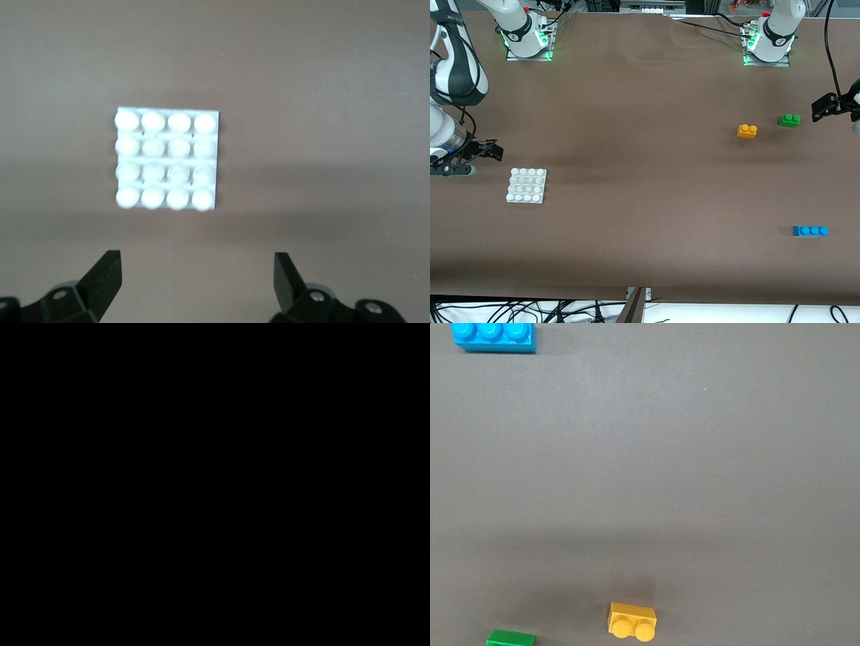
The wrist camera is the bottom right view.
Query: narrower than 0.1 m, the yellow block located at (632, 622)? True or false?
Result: True.
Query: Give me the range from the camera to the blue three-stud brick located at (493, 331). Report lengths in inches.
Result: About 18.7 in.
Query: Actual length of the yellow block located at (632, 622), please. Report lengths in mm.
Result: About 67 mm.
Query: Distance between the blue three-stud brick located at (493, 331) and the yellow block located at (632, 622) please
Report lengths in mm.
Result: About 405 mm.
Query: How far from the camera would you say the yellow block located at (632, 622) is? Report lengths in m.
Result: About 0.555 m.
